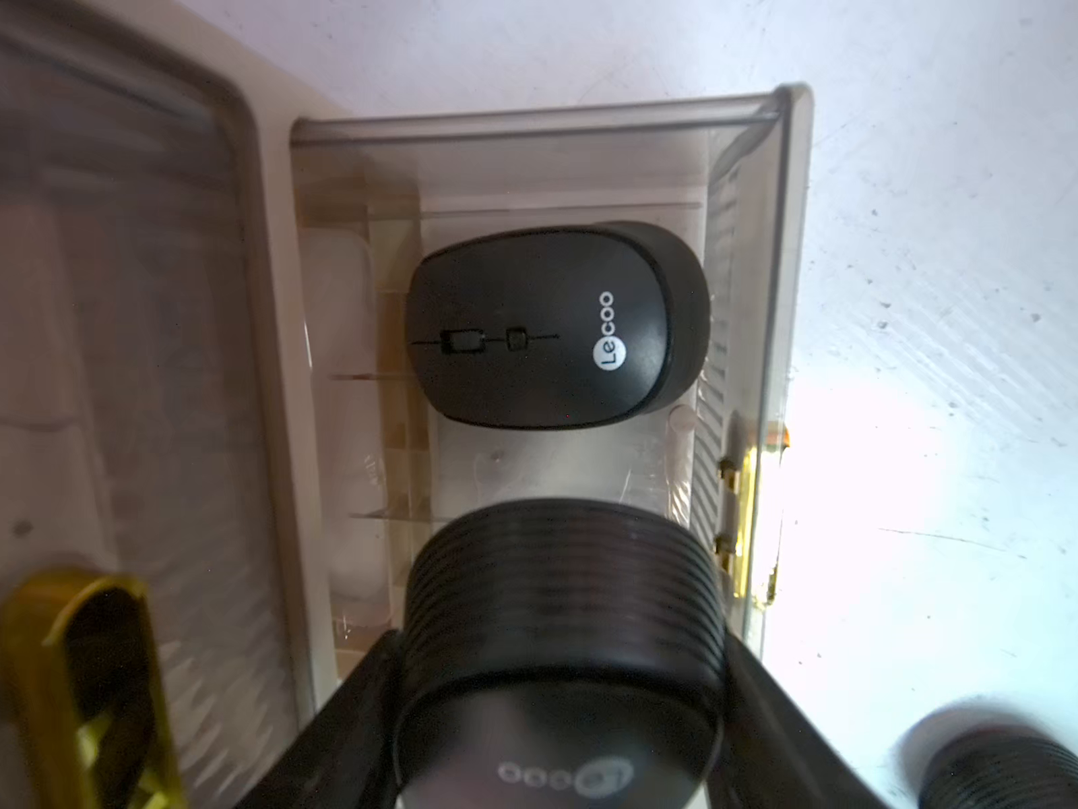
Can you tell how far the small black oval wireless mouse is from the camera in cm? -> 13.3
What size is the small black oval wireless mouse along its longest edge in cm? -> 9.6
